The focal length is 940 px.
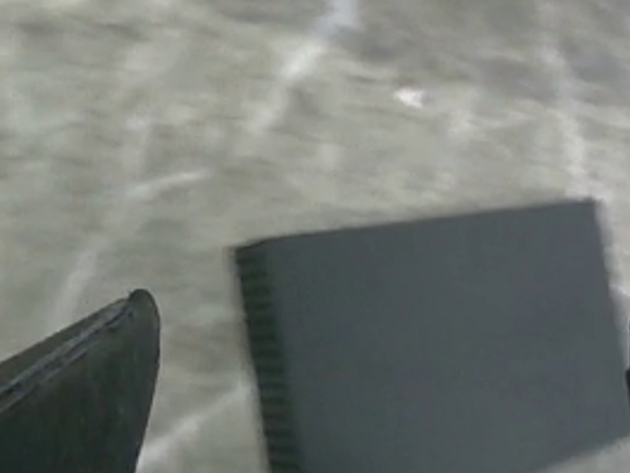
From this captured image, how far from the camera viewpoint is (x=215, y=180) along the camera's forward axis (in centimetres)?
31.4

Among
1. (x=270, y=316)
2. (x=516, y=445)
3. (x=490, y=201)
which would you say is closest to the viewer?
(x=270, y=316)

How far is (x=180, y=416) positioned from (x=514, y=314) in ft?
0.414

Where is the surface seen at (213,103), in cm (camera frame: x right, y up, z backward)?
(-3.3, 4.4, -31.8)

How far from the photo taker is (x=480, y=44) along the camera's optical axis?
38.8cm

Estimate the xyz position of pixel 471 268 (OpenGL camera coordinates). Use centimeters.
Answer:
(5.7, -1.2, -33.4)

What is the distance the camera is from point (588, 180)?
41.2 cm

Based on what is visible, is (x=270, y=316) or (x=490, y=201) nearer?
(x=270, y=316)

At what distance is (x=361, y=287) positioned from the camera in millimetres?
307

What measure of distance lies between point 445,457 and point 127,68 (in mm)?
165

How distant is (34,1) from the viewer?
0.291 m

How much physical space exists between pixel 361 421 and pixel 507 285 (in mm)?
81

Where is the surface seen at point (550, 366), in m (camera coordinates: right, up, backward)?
(0.089, -0.049, -0.348)

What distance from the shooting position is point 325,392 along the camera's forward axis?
0.294 metres

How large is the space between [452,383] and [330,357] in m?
0.050

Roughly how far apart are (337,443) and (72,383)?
18.5 centimetres

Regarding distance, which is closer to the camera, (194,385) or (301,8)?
(194,385)

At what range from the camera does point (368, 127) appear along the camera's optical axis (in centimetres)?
35.0

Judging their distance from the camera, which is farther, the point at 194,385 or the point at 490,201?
the point at 490,201

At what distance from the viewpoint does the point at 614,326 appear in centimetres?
37.1

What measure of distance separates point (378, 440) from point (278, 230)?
0.256ft

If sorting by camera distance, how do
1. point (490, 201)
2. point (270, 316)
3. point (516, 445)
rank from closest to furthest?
point (270, 316) < point (516, 445) < point (490, 201)

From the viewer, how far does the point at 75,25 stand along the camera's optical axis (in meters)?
0.296
